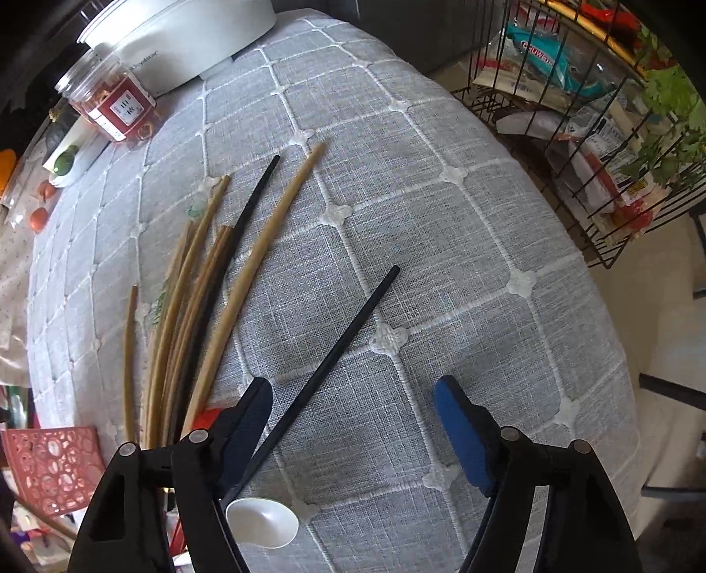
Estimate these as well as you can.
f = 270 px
depth of the lone black chopstick near [336, 353]
(in centimeters) Format: JSON
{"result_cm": 12.4}
Range to the white spoon near [263, 522]? (in centimeters) Format: JSON
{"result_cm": 10.7}
Is the distance from the camera to the spot at [189, 252] smaller than the distance from the camera to the spot at [215, 132]? Format: JSON
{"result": true}
Looking at this photo, is the spot at [372, 423] farther from the camera than the spot at [225, 414]? Format: JSON
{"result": true}
Tell me the distance between the camera and the spot at [421, 295]. (in centimeters) Format: JSON
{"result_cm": 12.4}
What depth does the camera see the spot at [490, 288] at? (in centimeters) Format: JSON
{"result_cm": 11.8}
does the spot at [462, 208] exceed 6.5cm in distance from the camera
Format: JSON
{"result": true}
